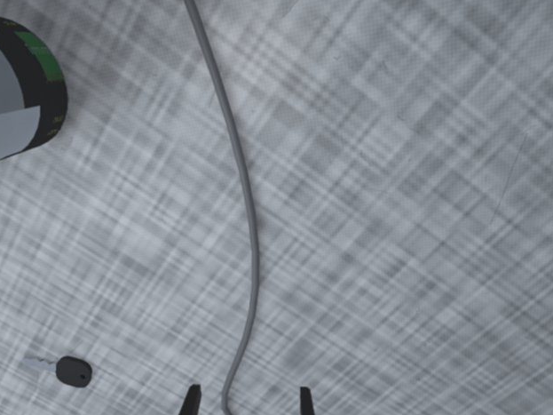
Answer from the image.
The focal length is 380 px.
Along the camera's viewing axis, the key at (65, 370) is 28 centimeters out.
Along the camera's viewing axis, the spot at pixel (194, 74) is 19 centimeters out.
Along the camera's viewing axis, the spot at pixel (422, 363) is 25 centimeters out.
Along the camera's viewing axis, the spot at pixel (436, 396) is 26 centimeters out.
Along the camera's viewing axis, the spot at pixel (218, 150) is 21 centimeters out.
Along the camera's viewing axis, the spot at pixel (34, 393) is 29 centimeters out.
